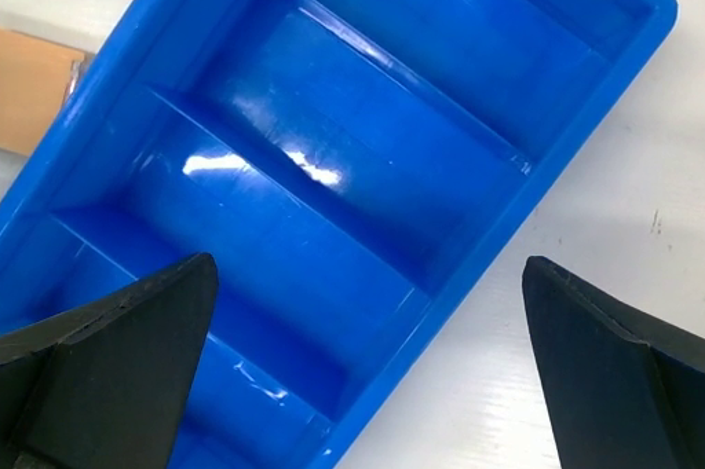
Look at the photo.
the blue bin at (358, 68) offset left or right of the jaws = Left 0.5 inches
forward gap from the fingertips along the gripper's axis to the blue bin = 7.1 inches
